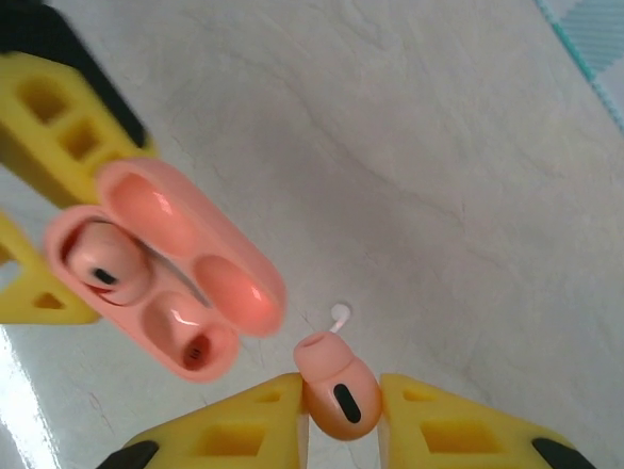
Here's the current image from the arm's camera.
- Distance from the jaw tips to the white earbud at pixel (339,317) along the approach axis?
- about 22.1 centimetres
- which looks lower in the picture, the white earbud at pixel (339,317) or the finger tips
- the finger tips
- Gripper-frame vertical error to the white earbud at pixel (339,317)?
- 14.3 centimetres down
